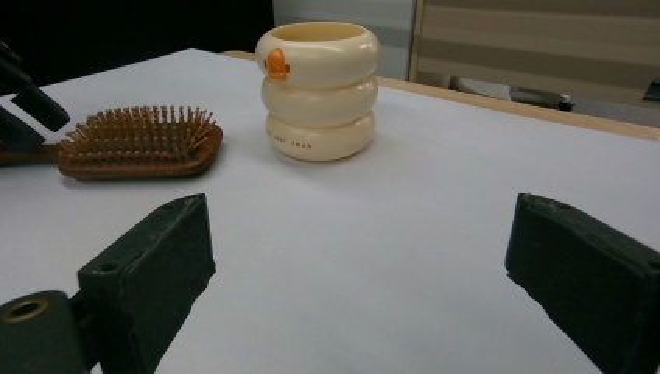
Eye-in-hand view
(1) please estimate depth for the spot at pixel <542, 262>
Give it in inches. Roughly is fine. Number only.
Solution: 3
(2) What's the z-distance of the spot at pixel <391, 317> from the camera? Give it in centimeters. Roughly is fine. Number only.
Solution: 17
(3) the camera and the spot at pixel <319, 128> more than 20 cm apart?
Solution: Yes.
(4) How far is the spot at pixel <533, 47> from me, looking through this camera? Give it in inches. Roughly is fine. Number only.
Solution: 47
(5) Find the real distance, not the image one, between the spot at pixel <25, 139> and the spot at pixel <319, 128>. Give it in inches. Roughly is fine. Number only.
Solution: 10
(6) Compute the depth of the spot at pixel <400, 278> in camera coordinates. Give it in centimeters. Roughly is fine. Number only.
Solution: 19
